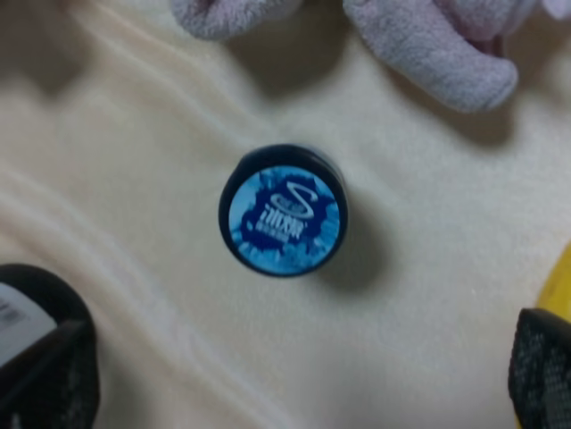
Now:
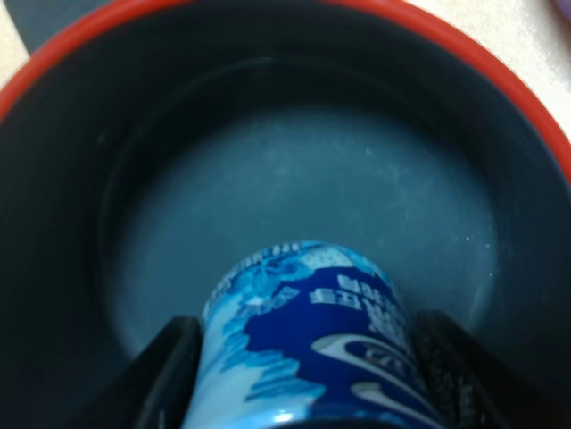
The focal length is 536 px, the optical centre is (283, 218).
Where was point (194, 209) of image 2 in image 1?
out of view
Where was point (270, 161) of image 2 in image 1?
out of view
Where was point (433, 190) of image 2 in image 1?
out of view
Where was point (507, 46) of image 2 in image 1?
out of view
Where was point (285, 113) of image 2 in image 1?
out of view
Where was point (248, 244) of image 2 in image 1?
out of view
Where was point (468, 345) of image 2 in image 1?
on the gripper
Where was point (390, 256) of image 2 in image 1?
out of view
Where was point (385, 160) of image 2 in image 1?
out of view
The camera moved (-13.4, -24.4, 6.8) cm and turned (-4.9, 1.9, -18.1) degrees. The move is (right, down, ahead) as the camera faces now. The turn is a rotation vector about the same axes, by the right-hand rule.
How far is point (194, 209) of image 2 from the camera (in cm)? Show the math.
In image 1: out of view, so can't triangulate
Estimated depth ≈ 17.9 cm
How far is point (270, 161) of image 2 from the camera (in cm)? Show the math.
In image 1: out of view, so can't triangulate
Estimated depth ≈ 17.3 cm
